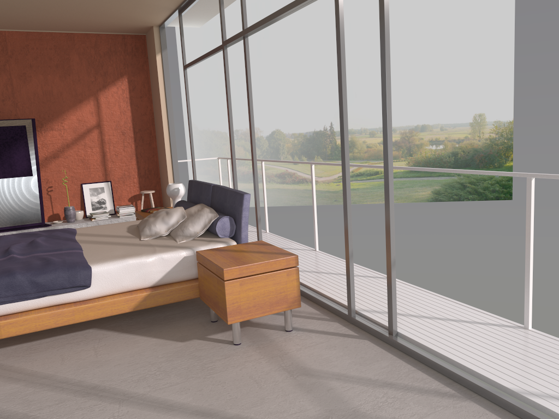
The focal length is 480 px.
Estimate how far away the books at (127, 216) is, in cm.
774.6
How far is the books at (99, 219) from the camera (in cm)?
759.2
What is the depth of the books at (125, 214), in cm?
772.1
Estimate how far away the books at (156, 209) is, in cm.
600.1
